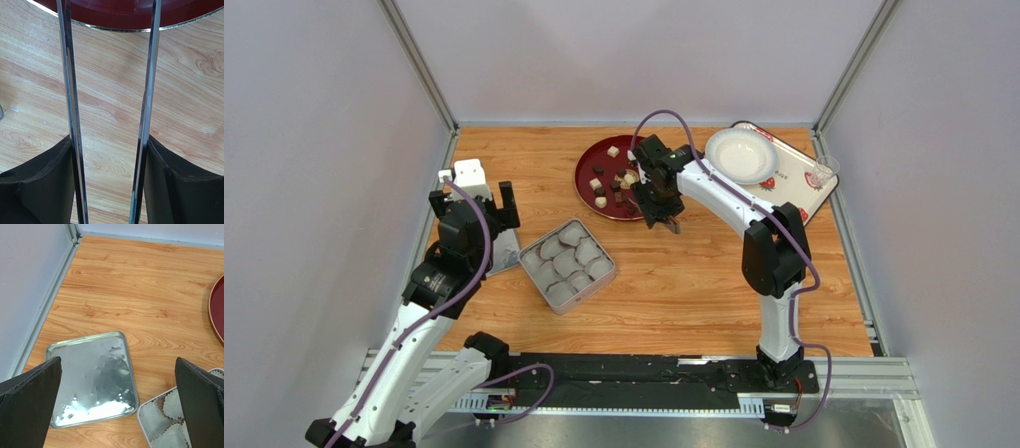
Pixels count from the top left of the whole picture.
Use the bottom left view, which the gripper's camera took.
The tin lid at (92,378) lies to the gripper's left.
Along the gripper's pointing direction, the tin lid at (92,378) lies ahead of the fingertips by 13.1 cm.
